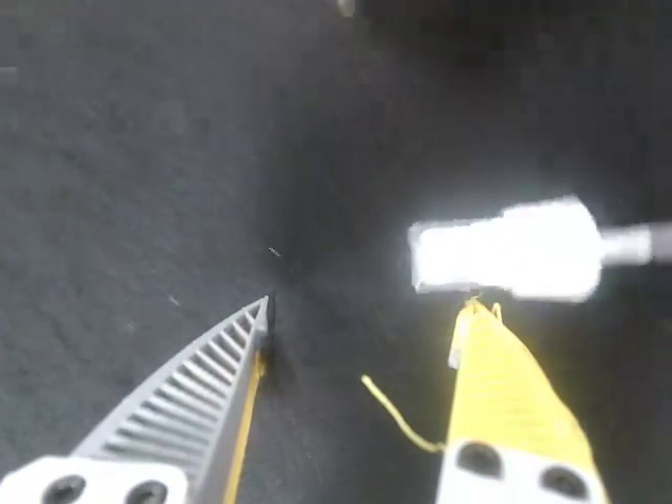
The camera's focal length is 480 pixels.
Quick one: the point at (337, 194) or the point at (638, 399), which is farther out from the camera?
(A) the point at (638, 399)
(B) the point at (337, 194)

(A)

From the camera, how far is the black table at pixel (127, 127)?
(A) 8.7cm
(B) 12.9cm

(B)

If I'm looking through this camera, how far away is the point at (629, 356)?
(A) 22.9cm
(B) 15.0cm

(B)

